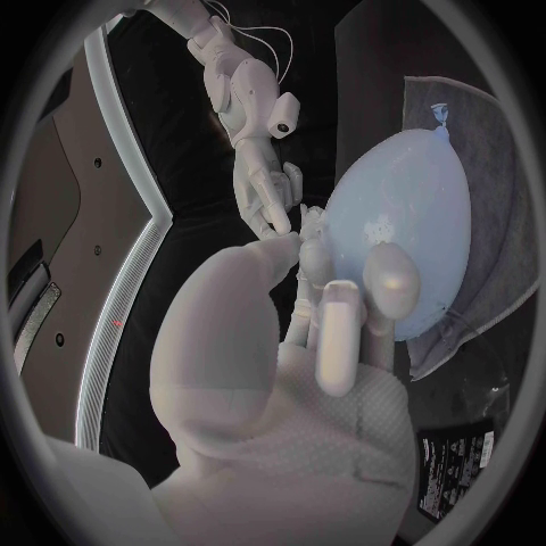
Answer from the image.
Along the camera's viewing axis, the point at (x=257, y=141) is 21.5 cm out.
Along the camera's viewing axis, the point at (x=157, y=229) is 128.3 cm out.
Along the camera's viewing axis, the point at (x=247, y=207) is 24.4 cm out.
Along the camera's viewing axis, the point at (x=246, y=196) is 23.9 cm out.
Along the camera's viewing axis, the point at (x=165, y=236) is 138.5 cm out.
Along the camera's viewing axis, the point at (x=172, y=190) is 125.2 cm out.
